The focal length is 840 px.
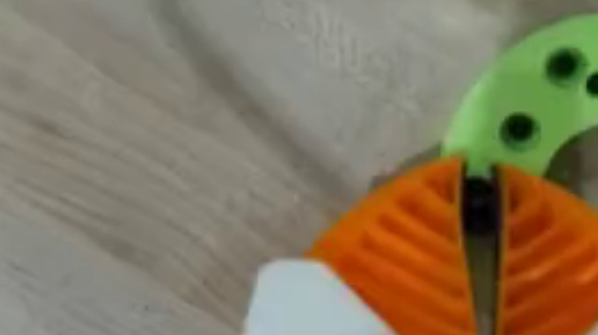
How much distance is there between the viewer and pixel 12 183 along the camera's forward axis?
249mm

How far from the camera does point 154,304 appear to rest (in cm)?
24.6

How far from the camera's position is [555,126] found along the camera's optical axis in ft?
0.625

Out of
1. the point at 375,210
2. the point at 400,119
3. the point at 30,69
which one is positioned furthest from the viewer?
the point at 30,69

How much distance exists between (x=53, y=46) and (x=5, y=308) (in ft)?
0.250

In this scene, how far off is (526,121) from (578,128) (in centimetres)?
1.5

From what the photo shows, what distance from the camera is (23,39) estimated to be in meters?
0.240

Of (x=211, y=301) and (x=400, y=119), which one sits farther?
(x=211, y=301)

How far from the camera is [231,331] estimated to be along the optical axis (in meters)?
0.243

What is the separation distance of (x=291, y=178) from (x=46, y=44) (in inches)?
2.90

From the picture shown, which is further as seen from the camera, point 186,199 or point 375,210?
point 186,199

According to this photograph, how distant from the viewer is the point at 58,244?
0.250 meters

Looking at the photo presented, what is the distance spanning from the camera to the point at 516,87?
7.60 inches

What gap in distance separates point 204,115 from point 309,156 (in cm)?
3.0

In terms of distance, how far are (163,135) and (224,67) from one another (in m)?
0.026

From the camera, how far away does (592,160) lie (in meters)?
0.208

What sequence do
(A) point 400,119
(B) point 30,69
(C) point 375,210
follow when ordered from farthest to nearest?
1. (B) point 30,69
2. (A) point 400,119
3. (C) point 375,210

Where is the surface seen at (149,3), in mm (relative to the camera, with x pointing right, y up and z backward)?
(-38, 43, -231)

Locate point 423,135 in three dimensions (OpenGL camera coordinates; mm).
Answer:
(33, 8, -220)

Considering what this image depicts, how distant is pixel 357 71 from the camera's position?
22.1 cm

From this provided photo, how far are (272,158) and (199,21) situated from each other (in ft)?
0.133

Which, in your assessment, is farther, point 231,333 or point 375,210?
point 231,333

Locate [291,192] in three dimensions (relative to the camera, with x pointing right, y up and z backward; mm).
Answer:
(-2, -7, -231)
